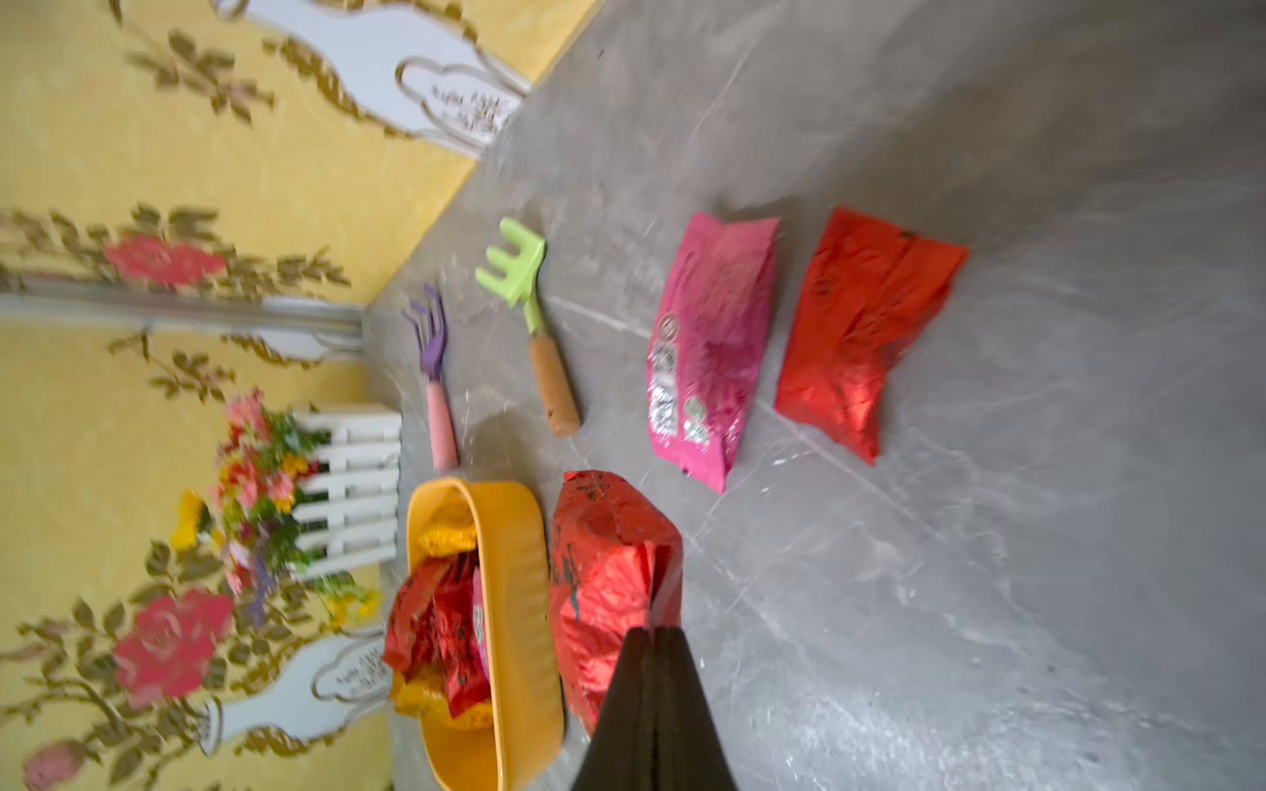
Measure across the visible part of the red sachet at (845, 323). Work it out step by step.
Actual size ≈ 4.7 cm
Endpoints: (799, 302), (905, 350)
Size in the image = √((905 − 799)² + (350 − 302)²) = 116 px
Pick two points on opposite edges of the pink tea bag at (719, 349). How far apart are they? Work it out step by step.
Actual size ≈ 6.1 cm
Endpoints: (652, 334), (761, 359)
Size in the image = √((761 − 652)² + (359 − 334)²) = 112 px
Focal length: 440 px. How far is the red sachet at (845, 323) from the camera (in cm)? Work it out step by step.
Distance from the camera = focal length × actual size ÷ size in the image = 440 × 4.7 ÷ 116 = 17.8 cm
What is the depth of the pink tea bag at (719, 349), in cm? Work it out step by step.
Distance from the camera = focal length × actual size ÷ size in the image = 440 × 6.1 ÷ 112 = 24.0 cm
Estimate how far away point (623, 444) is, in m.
0.33
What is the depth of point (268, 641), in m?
0.64
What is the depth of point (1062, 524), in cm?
16.6
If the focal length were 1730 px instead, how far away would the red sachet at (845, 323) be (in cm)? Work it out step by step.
Distance from the camera = focal length × actual size ÷ size in the image = 1730 × 4.7 ÷ 116 = 70.1 cm
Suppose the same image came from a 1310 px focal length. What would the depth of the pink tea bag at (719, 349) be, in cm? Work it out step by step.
Distance from the camera = focal length × actual size ÷ size in the image = 1310 × 6.1 ÷ 112 = 71.3 cm
